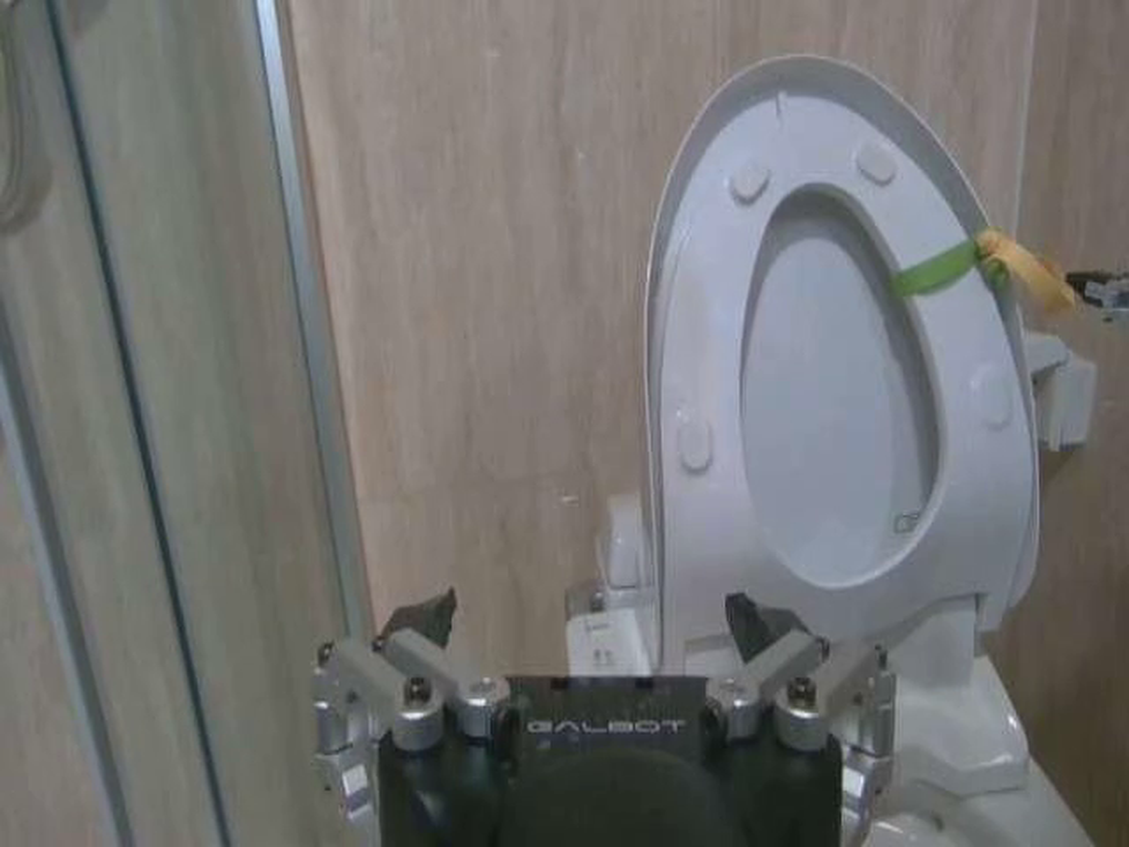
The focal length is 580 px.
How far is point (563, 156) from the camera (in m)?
0.833
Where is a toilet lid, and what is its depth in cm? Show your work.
Position in the image: (840, 433)
Opposite edges: (646, 367), (1019, 336)
Size in pixels = √((1019 - 646)² + (367 - 336)²) = 374 px
Actual size ≈ 37.1 cm
Distance = focal length × actual size / size in pixels = 580 × 37.1 / 374 = 57.5 cm
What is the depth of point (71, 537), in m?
0.461
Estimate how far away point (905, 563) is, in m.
0.573
